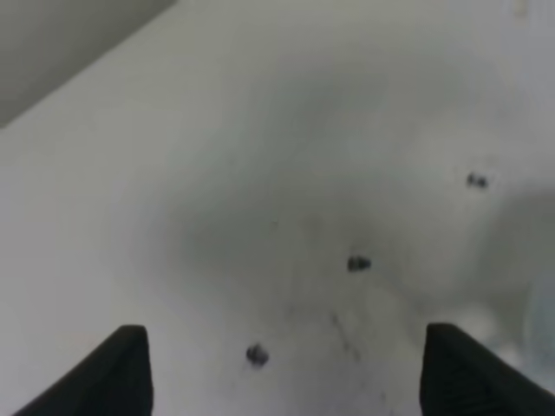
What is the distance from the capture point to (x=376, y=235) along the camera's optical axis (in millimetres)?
260

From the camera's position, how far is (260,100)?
0.984 feet

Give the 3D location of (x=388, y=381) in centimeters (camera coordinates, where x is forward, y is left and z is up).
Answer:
(23.9, -5.0, -7.9)

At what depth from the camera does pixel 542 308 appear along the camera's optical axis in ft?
0.757

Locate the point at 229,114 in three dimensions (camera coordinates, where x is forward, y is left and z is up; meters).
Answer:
(0.302, 0.027, 0.052)

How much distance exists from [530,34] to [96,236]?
0.836 ft

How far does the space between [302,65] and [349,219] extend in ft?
0.314

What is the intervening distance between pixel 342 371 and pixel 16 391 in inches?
6.85

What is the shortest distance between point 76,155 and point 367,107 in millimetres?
176

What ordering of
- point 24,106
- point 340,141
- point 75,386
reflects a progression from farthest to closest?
point 24,106 > point 340,141 > point 75,386

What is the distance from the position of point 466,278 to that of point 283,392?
100 mm

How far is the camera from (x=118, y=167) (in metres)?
0.311

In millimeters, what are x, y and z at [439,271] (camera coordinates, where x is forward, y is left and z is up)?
(248, -76, -31)

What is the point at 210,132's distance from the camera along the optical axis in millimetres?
302

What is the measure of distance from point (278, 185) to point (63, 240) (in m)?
0.130

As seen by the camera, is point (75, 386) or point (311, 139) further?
point (311, 139)

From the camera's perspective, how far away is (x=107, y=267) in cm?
29.3

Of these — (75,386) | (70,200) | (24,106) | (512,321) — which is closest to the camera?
(75,386)

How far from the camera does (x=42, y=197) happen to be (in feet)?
1.047

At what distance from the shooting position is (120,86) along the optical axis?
33.0 centimetres

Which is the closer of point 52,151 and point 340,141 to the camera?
point 340,141

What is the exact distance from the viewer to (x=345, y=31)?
29.9 centimetres
